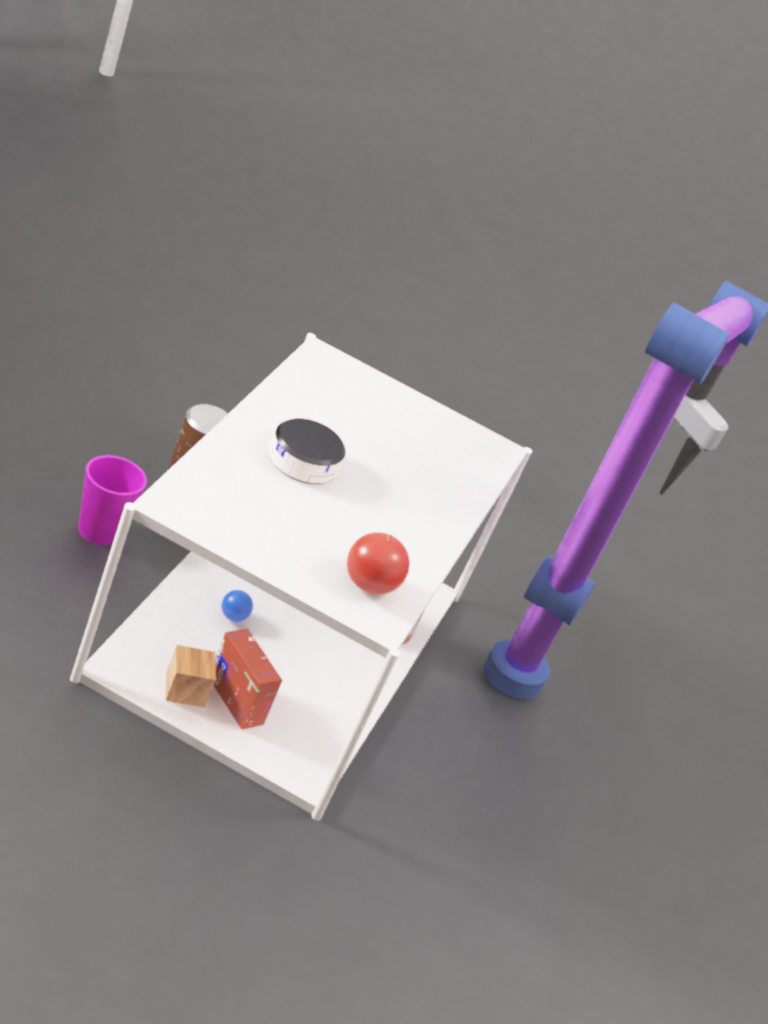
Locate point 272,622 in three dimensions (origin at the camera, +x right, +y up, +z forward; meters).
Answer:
(-0.139, -0.138, 1.986)

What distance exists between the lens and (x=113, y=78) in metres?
3.078

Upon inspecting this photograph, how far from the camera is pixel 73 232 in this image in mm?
2580

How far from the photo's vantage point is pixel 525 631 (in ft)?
6.614

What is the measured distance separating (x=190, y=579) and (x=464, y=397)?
2.486 feet

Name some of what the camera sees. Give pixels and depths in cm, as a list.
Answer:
- can (307,451): 179.2 cm
- cube (190,676): 179.8 cm

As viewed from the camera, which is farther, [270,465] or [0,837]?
[270,465]

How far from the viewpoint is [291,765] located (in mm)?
1808

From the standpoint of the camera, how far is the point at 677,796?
79.28 inches

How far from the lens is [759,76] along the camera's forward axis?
4.543 metres

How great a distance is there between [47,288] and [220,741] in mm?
926

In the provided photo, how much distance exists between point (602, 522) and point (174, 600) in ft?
1.736

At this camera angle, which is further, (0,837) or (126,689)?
(126,689)

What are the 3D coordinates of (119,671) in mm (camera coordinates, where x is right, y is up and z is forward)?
(-303, -183, 1830)

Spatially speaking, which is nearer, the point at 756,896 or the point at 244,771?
the point at 244,771

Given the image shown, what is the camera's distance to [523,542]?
7.657ft

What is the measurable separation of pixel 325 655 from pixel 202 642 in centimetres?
15.8

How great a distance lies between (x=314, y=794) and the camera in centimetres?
178.5
